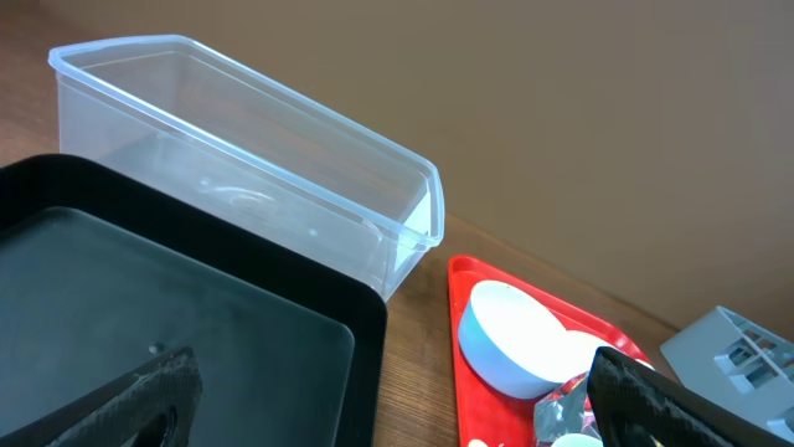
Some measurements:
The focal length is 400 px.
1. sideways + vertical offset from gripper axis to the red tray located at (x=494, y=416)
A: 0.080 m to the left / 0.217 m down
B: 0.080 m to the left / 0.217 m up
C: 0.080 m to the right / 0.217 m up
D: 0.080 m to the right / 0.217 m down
D
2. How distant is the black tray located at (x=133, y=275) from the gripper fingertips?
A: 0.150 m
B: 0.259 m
B
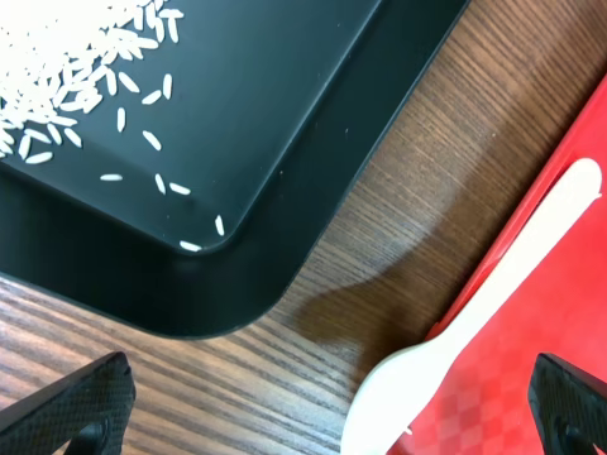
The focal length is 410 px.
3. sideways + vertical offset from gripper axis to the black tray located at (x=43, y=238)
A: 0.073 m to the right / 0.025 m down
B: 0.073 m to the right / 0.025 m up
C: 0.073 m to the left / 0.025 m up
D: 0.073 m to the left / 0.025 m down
C
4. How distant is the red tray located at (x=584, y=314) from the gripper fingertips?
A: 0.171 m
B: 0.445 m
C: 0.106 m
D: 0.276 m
A
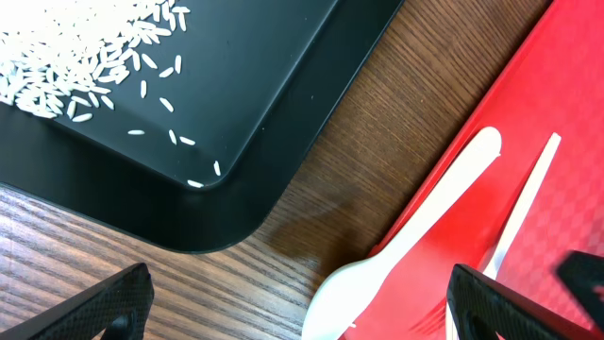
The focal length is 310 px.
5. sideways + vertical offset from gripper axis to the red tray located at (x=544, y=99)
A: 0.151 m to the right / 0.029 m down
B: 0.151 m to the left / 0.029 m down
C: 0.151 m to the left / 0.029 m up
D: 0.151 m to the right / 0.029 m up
D
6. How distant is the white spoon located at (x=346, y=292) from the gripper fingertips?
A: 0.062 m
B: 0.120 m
A
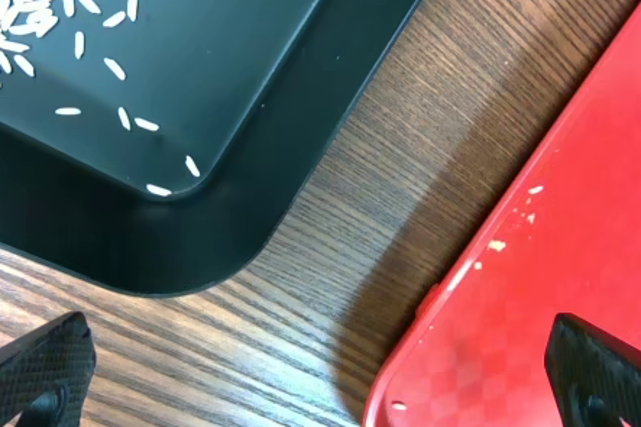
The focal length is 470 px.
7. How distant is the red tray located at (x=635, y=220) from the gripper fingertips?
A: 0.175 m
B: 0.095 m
A
